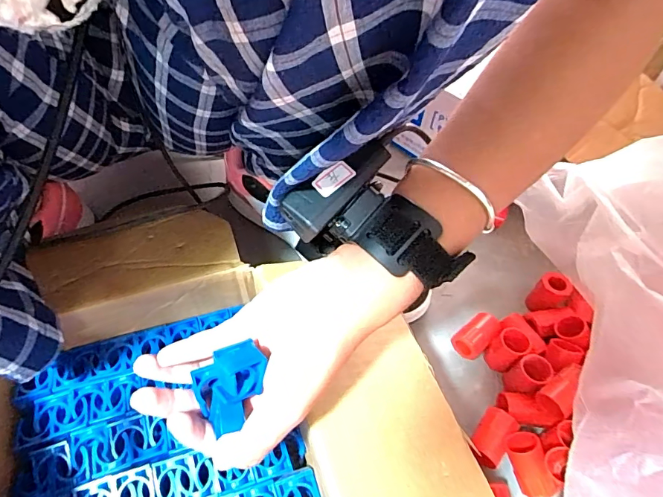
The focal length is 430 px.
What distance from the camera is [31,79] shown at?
0.693 ft

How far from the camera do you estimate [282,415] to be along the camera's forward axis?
21.4cm

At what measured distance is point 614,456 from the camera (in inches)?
10.30

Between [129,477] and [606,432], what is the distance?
0.30 meters

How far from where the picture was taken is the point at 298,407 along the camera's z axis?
21.2cm

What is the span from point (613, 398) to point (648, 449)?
3.4cm

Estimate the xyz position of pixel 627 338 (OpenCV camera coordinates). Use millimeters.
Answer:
(178, 55, 280)

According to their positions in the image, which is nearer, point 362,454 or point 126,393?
point 362,454

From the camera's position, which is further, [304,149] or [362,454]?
[304,149]

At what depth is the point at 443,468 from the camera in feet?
0.86

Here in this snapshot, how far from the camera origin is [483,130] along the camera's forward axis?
0.23 m

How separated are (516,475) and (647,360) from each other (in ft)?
0.39

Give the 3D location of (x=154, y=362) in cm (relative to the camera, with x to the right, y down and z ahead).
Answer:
(-10.0, 6.4, 23.2)

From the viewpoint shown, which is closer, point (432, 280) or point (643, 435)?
point (432, 280)

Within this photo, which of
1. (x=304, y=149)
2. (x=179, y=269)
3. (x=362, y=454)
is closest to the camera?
(x=362, y=454)

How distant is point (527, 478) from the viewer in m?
0.31

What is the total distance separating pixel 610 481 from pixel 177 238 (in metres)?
0.32

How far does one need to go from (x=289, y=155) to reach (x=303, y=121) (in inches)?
2.38

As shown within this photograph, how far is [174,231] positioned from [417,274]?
0.692 feet

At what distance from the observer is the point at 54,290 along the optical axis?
290 millimetres

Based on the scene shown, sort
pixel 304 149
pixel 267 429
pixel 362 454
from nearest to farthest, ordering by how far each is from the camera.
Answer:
pixel 267 429
pixel 362 454
pixel 304 149

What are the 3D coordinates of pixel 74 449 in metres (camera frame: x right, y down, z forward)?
(-0.174, 0.136, 0.273)

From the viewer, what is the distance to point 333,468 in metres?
0.24
